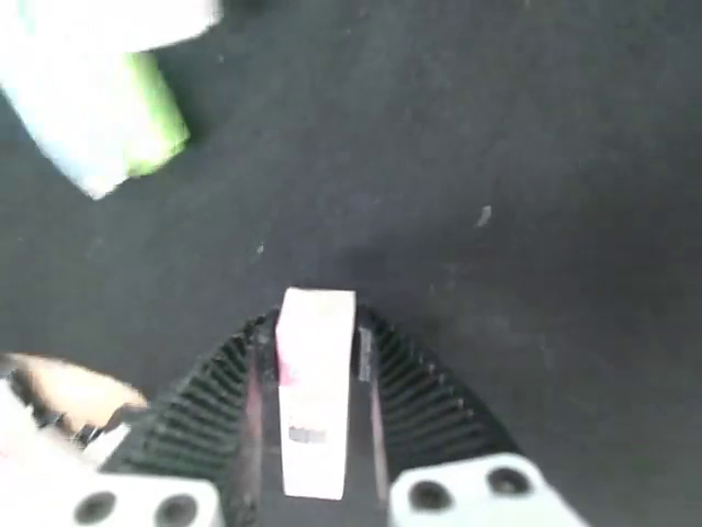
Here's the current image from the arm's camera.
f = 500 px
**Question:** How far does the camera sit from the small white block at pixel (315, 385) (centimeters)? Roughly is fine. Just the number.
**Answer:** 13

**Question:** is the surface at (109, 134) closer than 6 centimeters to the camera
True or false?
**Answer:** false

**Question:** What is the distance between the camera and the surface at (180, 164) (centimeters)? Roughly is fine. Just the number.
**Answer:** 13

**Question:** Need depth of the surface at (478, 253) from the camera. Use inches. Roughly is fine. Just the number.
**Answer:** 5

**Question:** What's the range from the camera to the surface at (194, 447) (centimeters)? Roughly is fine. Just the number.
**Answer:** 9

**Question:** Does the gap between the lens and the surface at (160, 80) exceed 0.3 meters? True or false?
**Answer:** false

